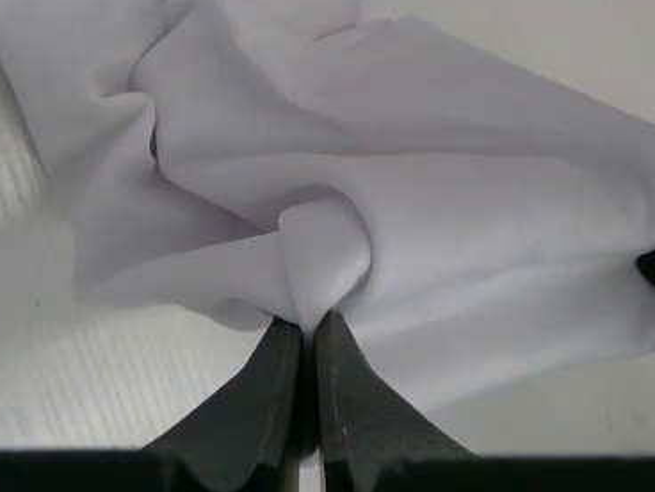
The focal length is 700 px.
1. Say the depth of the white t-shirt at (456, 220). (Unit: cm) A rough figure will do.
About 16 cm.
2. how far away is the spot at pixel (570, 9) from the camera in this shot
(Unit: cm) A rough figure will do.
About 40 cm.
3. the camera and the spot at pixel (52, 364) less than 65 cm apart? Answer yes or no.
Yes.
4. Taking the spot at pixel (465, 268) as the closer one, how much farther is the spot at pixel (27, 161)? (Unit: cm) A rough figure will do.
About 8 cm.
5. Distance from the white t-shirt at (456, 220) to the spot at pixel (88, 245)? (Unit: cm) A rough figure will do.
About 14 cm.
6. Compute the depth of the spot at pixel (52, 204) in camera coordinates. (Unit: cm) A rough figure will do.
About 26 cm.
